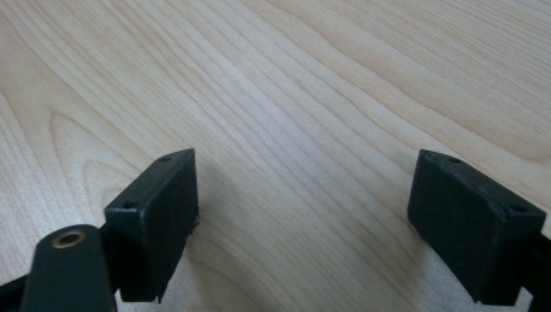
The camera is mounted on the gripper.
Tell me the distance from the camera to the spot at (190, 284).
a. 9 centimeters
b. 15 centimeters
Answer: a. 9 centimeters
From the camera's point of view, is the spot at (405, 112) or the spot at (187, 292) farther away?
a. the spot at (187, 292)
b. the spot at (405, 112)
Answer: b. the spot at (405, 112)
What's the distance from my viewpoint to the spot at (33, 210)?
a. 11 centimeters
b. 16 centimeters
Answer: a. 11 centimeters
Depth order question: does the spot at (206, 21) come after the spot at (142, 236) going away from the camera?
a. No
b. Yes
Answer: b. Yes
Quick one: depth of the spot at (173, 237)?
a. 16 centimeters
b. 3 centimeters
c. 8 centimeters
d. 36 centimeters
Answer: c. 8 centimeters
